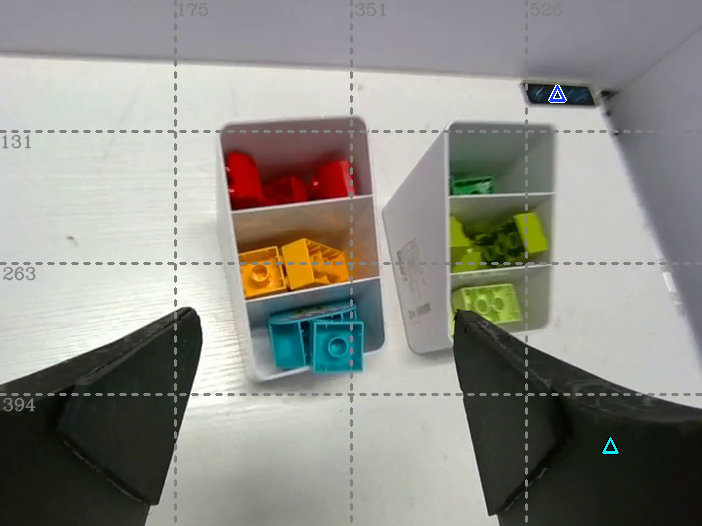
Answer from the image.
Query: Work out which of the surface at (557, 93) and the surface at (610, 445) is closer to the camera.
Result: The surface at (610, 445).
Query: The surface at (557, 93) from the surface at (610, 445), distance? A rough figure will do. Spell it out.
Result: Fifty-nine centimetres.
